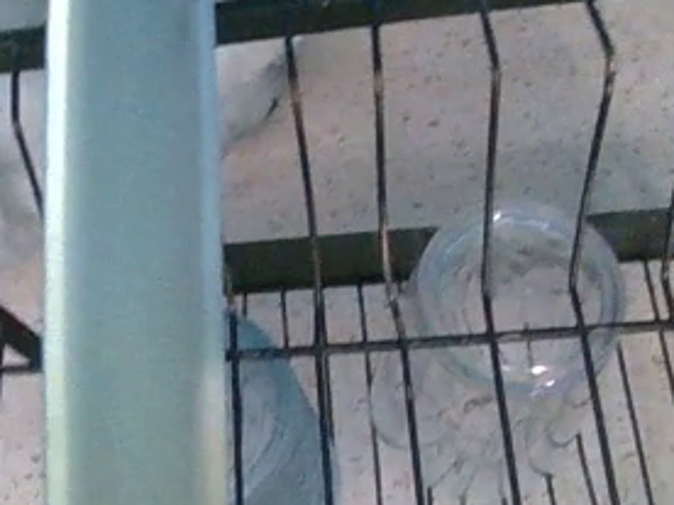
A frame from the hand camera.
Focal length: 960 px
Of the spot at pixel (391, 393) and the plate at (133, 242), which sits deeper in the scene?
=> The spot at pixel (391, 393).
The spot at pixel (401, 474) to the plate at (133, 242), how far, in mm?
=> About 368 mm.
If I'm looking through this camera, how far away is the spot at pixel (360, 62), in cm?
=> About 52.2 cm.
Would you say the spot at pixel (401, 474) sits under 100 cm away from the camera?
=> Yes.
